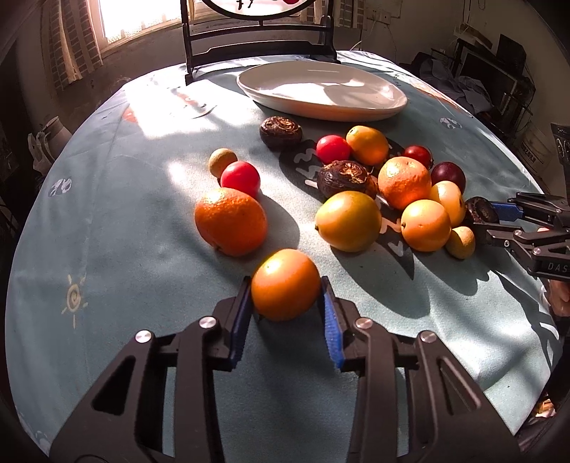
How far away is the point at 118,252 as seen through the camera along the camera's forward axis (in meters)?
0.135

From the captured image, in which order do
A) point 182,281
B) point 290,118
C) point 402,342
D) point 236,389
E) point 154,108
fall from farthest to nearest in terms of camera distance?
1. point 154,108
2. point 290,118
3. point 182,281
4. point 236,389
5. point 402,342

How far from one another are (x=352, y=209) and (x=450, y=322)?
0.359 feet

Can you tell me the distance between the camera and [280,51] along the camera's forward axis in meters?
0.411

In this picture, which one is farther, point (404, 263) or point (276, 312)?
point (404, 263)

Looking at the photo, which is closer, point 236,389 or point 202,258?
point 236,389

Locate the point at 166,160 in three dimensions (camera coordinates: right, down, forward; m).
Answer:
(-0.121, -0.068, 0.194)

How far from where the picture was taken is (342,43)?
849 millimetres

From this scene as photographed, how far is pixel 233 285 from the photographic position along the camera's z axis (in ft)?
0.419

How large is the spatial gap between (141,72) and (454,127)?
123.2cm

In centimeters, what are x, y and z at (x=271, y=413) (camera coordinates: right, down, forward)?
(-0.7, 9.9, 8.4)

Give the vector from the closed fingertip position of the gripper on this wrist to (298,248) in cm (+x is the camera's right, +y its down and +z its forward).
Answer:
(0.9, -2.0, 1.4)

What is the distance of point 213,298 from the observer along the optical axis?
4.81 inches

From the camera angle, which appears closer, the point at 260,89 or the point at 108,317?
the point at 108,317

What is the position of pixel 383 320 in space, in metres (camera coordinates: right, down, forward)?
(0.060, 0.058, 0.116)

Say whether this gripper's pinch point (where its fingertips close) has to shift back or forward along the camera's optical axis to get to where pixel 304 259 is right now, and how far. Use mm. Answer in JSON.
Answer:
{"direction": "back", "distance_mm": 22}

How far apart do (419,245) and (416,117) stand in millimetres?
267

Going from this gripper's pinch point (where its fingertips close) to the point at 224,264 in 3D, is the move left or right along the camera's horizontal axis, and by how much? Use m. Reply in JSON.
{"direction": "left", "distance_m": 0.038}

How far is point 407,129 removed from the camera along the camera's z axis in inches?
9.84

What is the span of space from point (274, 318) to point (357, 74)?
432mm

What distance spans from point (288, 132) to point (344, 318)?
0.169 metres

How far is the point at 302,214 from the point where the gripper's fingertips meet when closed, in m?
0.056

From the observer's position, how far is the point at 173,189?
6.74 inches

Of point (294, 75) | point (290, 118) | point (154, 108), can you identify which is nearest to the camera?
point (290, 118)

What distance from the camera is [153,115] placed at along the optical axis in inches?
9.99

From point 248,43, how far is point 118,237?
49.9 centimetres

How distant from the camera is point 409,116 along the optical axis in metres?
0.276
